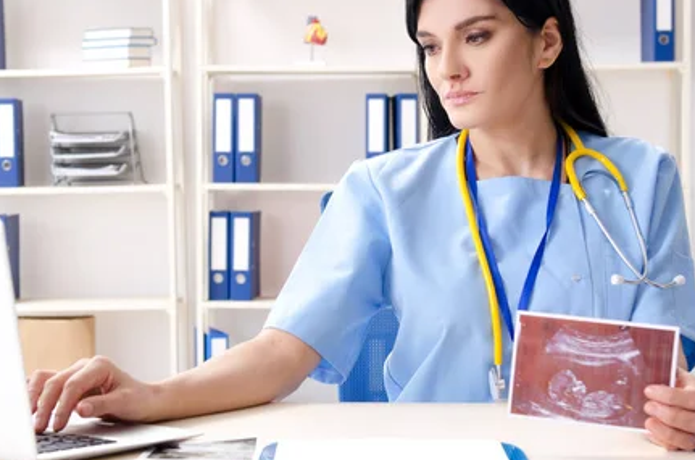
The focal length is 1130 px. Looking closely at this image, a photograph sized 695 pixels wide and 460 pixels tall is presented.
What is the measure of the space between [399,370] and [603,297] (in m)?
0.31

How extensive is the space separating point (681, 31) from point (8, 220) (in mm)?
2176

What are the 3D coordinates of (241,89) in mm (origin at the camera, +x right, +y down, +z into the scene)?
(-350, -462, 3705)

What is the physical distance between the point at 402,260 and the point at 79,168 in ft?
6.93

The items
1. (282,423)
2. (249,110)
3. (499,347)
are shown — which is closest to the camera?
(282,423)

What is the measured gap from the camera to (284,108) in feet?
12.2

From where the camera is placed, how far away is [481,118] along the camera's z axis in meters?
1.62

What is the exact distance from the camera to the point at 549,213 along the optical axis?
162 centimetres

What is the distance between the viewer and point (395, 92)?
3.71m

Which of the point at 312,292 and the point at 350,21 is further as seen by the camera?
the point at 350,21

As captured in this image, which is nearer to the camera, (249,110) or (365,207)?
(365,207)

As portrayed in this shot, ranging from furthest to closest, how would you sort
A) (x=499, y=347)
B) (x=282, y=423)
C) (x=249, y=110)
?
(x=249, y=110), (x=499, y=347), (x=282, y=423)

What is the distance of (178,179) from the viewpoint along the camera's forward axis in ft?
11.8

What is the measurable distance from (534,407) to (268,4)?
2733 mm

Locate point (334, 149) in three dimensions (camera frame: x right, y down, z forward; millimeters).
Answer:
(-43, -265, 3723)

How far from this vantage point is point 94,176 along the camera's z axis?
3.53 metres

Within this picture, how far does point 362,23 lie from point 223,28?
0.46 m

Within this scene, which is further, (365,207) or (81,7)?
(81,7)

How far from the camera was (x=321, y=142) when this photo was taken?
3.72 meters

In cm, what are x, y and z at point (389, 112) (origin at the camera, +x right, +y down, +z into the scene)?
(13, -36, 344)

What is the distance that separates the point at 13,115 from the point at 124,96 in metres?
0.41

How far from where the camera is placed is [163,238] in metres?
3.73

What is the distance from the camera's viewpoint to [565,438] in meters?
1.23
